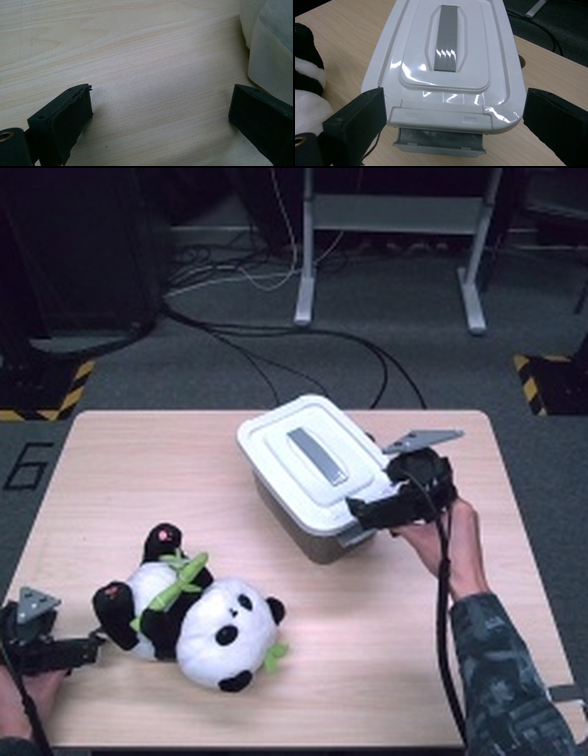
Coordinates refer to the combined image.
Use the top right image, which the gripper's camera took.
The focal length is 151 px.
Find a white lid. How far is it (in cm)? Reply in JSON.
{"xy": [447, 65], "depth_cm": 16.6}
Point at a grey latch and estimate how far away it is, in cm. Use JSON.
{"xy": [440, 141], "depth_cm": 15.2}
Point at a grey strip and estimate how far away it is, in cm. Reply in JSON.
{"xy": [446, 41], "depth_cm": 18.3}
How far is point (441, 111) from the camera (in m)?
0.14
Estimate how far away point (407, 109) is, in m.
0.14
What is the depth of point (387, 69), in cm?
16.7
